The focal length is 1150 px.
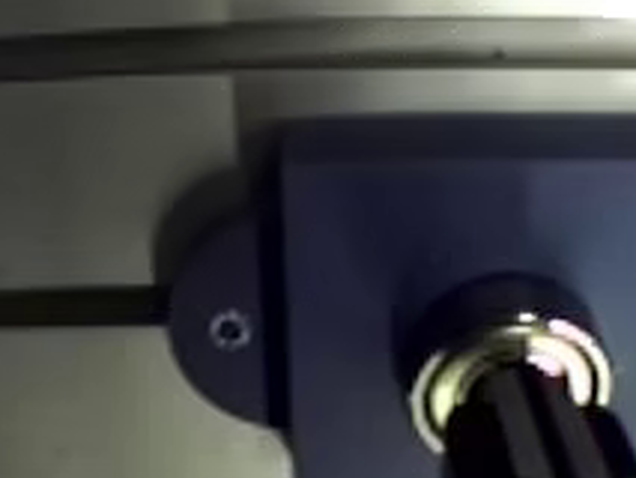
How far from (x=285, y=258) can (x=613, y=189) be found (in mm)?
55

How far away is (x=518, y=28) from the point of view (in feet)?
0.662

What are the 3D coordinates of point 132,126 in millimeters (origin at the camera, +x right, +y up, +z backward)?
(-33, 20, -204)

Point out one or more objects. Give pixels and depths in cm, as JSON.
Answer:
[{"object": "housing", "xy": [377, 240], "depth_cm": 18.6}, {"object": "bearing", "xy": [532, 354], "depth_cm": 18.1}]

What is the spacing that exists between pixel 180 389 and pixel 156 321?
15 mm

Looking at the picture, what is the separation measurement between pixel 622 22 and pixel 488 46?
1.00 inches

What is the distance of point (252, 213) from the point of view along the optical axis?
0.204m

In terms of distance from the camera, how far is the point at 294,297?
0.624 ft

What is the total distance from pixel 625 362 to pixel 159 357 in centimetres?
8.9

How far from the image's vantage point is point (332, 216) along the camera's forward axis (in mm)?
185

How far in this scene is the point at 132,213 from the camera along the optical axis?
0.210 meters

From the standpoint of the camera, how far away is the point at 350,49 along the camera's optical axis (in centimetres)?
20.3

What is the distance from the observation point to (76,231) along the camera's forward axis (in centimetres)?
21.1

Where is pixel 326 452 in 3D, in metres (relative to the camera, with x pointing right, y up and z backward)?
(0.002, -0.038, -0.202)

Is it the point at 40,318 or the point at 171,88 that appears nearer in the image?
the point at 171,88

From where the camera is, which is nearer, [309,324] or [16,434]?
[309,324]

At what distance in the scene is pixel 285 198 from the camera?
0.184 meters
